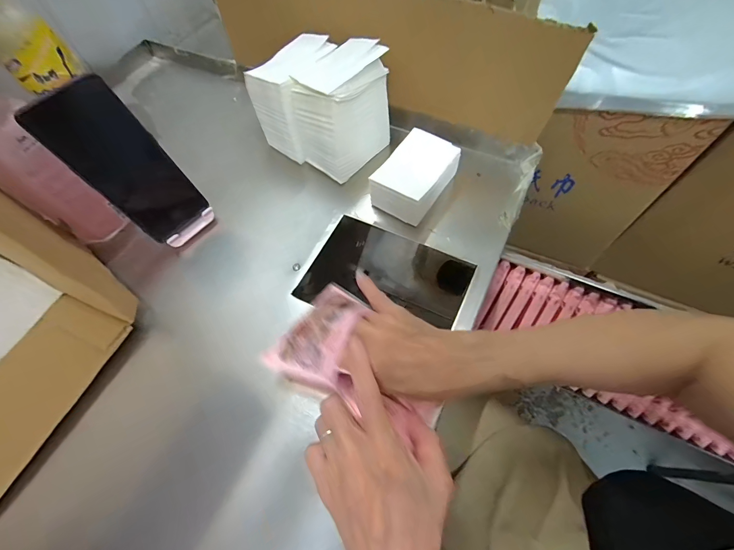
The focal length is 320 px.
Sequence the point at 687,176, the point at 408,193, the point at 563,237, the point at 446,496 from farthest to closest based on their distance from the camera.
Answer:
the point at 563,237 > the point at 687,176 > the point at 408,193 > the point at 446,496

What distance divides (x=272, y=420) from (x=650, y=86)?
3.108 feet

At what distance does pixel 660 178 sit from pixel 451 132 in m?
0.32

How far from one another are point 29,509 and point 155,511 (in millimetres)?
232

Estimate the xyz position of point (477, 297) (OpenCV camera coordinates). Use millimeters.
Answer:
(119, 24, 347)

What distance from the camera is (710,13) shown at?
18.47 inches

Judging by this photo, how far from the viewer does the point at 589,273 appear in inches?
27.46

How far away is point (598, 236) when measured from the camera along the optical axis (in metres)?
0.63

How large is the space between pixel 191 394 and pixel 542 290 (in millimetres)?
724

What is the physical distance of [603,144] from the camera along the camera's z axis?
1.538 feet

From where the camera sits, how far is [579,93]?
422 mm

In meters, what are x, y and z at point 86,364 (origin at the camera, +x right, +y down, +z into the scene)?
(-0.338, 0.107, 0.387)

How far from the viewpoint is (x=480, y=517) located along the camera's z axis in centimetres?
39.9

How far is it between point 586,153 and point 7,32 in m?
0.71

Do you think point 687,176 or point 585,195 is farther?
point 585,195

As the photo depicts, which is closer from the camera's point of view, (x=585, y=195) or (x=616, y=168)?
(x=616, y=168)

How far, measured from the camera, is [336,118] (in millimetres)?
364

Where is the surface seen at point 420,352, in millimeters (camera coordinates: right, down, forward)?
(44, 64, 265)

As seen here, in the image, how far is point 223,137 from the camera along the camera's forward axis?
50.2cm

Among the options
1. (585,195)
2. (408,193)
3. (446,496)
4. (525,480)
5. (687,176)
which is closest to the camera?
(446,496)

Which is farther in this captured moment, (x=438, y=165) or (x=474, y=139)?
(x=474, y=139)

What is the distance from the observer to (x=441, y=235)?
38.9 centimetres

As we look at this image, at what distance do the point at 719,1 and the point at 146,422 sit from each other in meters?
1.16
